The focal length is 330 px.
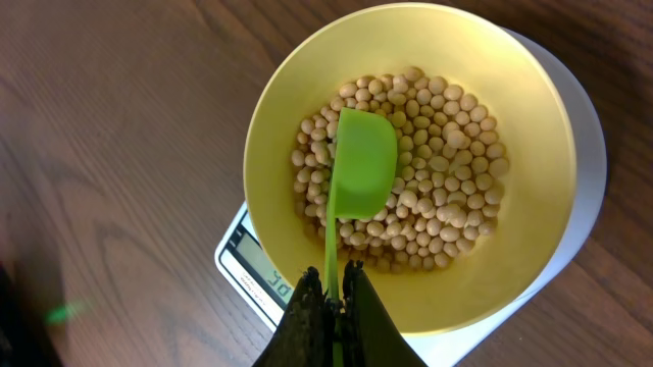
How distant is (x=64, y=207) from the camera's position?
33.0 cm

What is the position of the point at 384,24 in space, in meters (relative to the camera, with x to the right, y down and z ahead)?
(0.023, -0.059, 0.124)

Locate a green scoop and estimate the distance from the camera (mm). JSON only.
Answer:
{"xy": [363, 167], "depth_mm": 115}

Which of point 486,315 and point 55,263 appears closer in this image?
point 486,315

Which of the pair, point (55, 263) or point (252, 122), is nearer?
point (252, 122)

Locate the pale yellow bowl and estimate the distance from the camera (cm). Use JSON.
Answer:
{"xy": [531, 133], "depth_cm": 11.6}

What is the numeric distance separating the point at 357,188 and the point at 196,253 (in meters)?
0.195

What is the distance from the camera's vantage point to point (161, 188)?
0.276 metres

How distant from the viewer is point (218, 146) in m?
0.251

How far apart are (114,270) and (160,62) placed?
0.192 meters

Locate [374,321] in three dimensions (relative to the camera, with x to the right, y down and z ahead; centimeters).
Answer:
(1.0, 2.6, 6.1)

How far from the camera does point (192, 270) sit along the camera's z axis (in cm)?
26.6

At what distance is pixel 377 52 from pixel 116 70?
0.860ft

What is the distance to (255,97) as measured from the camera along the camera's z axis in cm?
23.7

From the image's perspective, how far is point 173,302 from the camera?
27.5 cm

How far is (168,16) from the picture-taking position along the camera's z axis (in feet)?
0.877

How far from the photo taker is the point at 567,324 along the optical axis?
168 mm

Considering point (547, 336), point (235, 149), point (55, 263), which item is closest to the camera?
point (547, 336)

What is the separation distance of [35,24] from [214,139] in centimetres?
26.6
